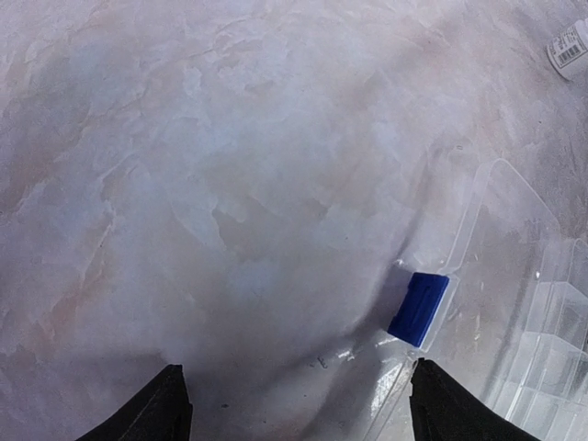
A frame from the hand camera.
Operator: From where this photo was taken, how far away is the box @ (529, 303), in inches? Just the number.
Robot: 5.0
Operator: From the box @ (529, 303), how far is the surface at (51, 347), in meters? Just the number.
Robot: 0.207
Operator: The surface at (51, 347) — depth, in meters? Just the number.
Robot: 0.089
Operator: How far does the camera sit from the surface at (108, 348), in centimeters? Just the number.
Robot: 9.4
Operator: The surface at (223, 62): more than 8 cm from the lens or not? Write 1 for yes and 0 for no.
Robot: 1
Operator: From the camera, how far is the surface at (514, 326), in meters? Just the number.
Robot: 0.123
